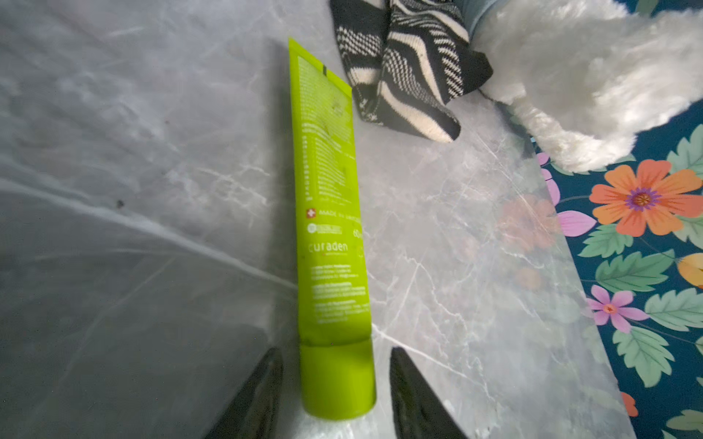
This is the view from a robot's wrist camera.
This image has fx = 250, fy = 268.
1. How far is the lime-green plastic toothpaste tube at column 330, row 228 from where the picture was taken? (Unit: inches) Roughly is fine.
4
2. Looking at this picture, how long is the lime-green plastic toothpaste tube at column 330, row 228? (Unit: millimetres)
147
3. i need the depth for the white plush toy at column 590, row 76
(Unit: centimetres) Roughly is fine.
15
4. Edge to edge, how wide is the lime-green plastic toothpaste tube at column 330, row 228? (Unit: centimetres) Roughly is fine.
3
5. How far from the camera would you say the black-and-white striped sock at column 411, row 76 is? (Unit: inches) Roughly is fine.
7
